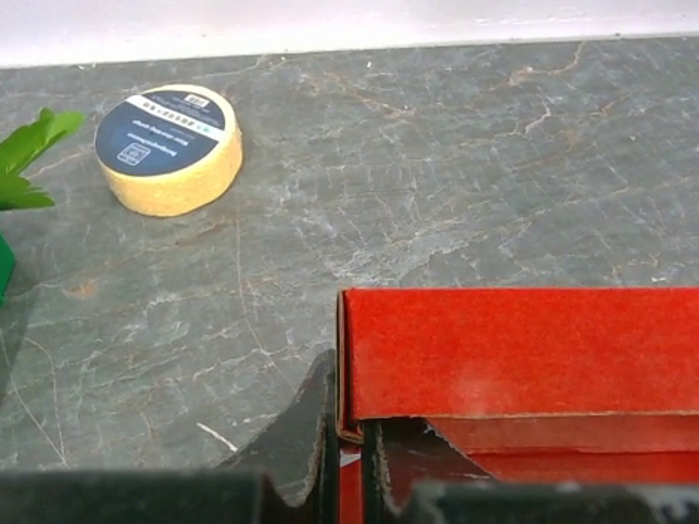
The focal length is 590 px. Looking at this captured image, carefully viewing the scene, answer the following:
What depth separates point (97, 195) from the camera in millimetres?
448

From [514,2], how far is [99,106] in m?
0.395

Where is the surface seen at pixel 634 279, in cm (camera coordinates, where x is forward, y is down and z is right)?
(38.7, 1.2, 19.1)

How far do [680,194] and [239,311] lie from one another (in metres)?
0.336

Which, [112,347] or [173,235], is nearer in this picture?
[112,347]

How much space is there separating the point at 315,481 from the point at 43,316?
366 millimetres

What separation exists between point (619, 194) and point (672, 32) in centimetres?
25.1

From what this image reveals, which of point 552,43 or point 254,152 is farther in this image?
point 552,43

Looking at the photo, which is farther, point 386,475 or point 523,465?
point 523,465

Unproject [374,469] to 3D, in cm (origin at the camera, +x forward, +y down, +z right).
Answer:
(7.7, 2.8, 0.3)

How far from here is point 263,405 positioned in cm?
33.7

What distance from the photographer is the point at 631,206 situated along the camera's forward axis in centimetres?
42.8

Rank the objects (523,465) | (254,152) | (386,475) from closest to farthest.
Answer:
1. (386,475)
2. (523,465)
3. (254,152)

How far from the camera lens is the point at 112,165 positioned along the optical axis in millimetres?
413

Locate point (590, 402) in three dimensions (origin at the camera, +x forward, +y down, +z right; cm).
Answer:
(9.0, 2.2, 3.8)

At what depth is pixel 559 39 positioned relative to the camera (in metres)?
0.567

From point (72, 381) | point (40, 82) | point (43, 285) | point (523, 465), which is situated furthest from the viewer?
point (40, 82)

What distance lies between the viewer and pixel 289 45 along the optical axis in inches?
22.34

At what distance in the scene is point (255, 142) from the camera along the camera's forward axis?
0.483 meters

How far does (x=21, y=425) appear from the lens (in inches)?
13.12

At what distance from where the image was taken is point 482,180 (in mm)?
448

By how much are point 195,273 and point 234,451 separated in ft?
0.434

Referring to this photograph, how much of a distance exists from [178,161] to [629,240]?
1.056 ft
